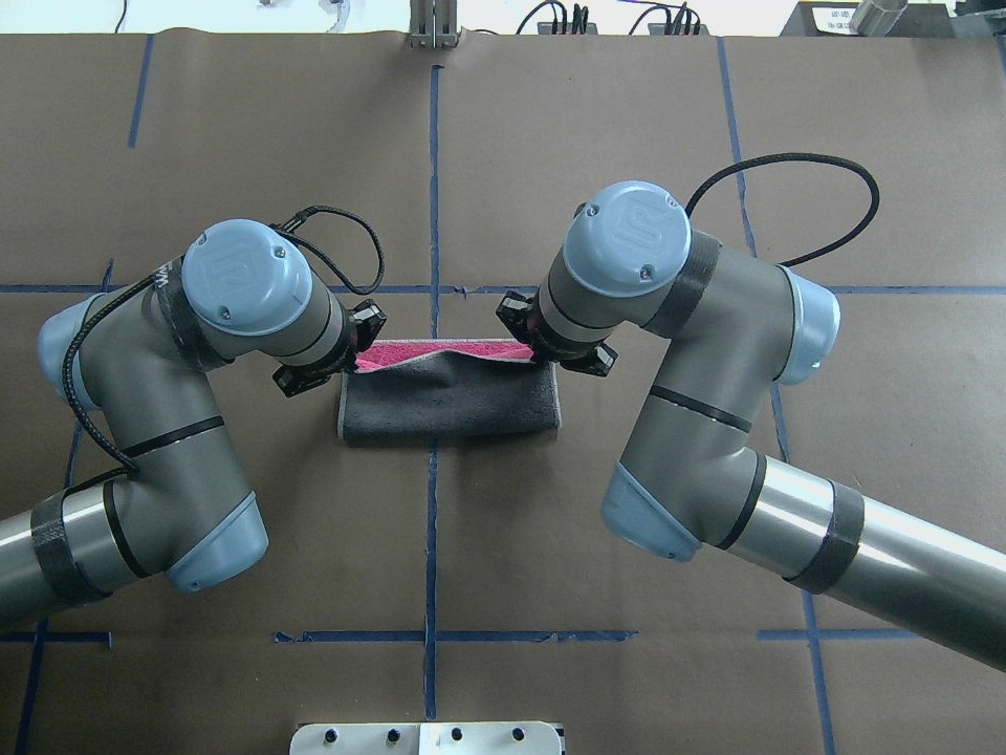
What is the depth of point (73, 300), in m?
0.889
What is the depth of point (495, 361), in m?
0.836
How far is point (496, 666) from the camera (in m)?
0.743
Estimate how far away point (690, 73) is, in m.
1.021
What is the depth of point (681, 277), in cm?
49.5
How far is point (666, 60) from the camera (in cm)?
102.5
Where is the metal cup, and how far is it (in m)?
(872, 18), 1.078 m
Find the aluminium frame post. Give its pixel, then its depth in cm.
(433, 23), 99.2 cm
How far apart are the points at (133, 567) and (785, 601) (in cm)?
63.8
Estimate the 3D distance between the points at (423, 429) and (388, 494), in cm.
8.2
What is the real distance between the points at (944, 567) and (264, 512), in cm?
61.5
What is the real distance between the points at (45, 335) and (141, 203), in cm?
48.2
